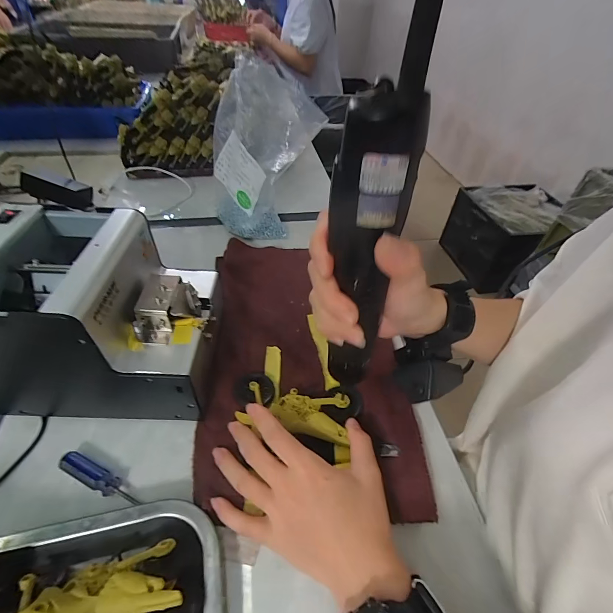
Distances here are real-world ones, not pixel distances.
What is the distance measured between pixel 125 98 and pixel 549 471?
0.909m

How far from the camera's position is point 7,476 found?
10.74 inches

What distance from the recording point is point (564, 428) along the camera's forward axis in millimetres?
184

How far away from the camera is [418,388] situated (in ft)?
0.838

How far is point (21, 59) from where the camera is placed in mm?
635

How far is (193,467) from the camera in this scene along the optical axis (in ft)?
0.920

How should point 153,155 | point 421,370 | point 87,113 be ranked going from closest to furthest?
point 421,370, point 153,155, point 87,113

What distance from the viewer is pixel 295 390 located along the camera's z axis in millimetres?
320

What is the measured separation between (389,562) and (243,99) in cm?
49.2

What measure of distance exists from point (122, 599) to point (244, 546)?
0.083m

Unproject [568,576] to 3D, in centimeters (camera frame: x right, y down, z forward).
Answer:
(13.0, 13.4, 16.6)

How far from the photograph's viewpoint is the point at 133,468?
11.19 inches

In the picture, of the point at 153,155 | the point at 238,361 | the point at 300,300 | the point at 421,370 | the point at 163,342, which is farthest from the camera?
the point at 153,155

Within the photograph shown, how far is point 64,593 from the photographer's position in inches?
7.73

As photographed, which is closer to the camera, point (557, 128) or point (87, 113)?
point (87, 113)

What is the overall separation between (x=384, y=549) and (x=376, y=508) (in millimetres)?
24

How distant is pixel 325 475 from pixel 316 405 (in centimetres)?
7.3

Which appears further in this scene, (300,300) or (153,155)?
(153,155)

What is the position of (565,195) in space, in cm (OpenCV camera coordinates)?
(122.0, -52.5, 158.4)

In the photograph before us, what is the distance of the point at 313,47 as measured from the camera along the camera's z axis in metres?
1.375

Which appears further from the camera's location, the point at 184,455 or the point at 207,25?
the point at 207,25

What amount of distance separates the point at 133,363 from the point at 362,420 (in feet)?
0.669

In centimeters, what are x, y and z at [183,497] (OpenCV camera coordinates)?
(-9.9, 15.3, 27.0)
